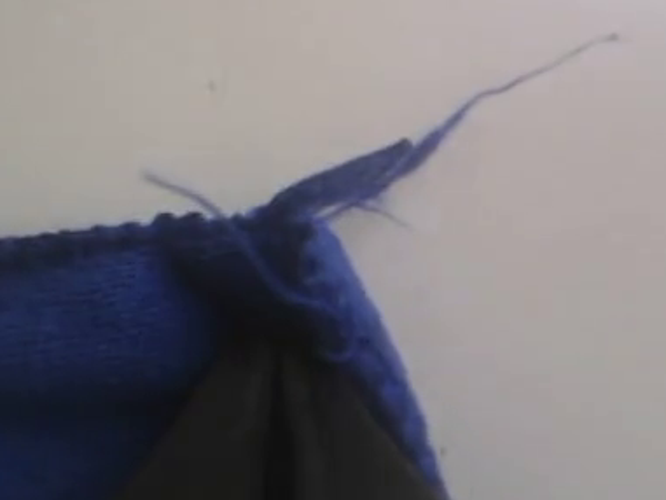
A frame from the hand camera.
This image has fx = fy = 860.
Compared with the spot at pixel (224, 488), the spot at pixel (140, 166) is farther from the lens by 4 centimeters.
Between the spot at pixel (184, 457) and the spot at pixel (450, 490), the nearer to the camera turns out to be the spot at pixel (184, 457).
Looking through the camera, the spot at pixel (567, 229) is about 13 centimeters away.
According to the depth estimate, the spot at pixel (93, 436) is 11 centimeters from the camera.
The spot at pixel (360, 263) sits 13 centimeters from the camera.
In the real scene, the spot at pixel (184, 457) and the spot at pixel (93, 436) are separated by 3 centimeters, point to point.
